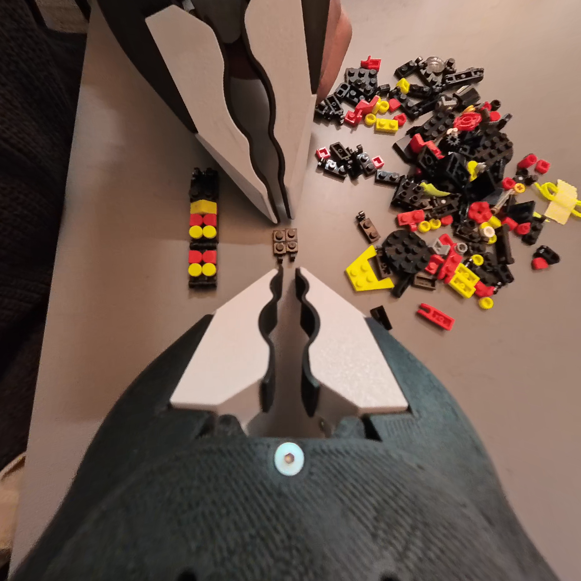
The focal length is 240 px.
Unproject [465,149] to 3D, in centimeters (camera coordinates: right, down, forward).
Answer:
(13.0, -10.5, 18.1)

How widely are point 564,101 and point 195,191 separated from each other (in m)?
0.302

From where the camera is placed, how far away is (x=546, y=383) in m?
0.158

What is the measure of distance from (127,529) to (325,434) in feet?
0.394

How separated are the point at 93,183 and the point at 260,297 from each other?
149 millimetres

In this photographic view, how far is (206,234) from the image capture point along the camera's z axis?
0.492 feet

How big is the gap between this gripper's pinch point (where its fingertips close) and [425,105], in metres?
0.164

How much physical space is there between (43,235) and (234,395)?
161mm

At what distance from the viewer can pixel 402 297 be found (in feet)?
0.532

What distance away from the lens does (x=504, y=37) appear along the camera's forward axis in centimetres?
20.7

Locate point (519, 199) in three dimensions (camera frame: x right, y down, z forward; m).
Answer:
(0.170, -0.067, 0.181)

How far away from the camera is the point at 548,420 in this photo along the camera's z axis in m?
0.154

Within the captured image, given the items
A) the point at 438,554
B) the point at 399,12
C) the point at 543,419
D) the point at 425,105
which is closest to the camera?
the point at 438,554

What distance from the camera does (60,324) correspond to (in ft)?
0.474

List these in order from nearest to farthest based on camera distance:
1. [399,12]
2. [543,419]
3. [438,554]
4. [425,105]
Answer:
[438,554] → [543,419] → [425,105] → [399,12]

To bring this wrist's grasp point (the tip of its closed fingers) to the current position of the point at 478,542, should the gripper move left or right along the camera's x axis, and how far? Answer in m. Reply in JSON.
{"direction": "right", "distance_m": 0.031}

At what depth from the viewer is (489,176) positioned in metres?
0.163

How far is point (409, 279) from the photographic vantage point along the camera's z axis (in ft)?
0.526

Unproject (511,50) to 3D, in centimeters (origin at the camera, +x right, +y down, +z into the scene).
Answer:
(18.6, -20.2, 20.5)

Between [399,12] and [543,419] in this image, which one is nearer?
[543,419]

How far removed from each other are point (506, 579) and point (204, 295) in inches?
5.95

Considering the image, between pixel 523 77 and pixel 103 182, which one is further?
pixel 523 77

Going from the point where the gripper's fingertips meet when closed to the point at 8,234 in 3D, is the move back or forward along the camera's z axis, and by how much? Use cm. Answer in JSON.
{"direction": "back", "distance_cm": 2.9}

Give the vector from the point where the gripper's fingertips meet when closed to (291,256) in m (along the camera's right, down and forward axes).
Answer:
(0.000, -0.008, 0.006)

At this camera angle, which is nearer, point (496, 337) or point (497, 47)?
point (496, 337)

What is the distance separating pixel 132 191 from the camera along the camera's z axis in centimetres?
16.2

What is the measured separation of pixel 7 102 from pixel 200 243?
0.108 meters
